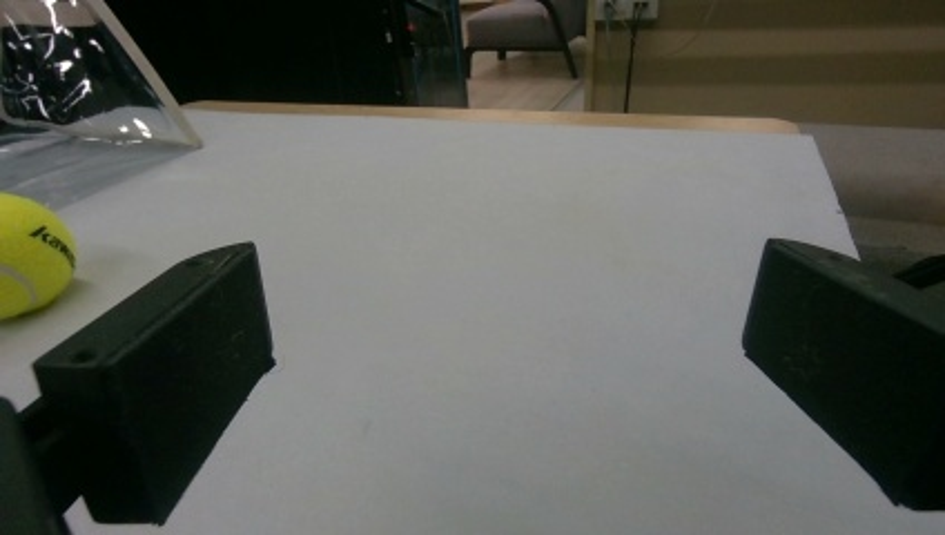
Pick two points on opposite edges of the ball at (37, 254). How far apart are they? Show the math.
Physical span ≈ 5.8 cm
Endpoints: (37, 201), (37, 310)
Apparent span = 310 - 201 = 109 px
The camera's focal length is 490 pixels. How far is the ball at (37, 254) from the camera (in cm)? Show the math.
Depth = focal length · physical span / apparent span = 490 · 5.8 / 109 = 26.1 cm
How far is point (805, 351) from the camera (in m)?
0.076
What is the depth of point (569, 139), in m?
0.397
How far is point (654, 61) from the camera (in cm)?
134.9
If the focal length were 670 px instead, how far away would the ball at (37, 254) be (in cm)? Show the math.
Depth = focal length · physical span / apparent span = 670 · 5.8 / 109 = 35.7 cm
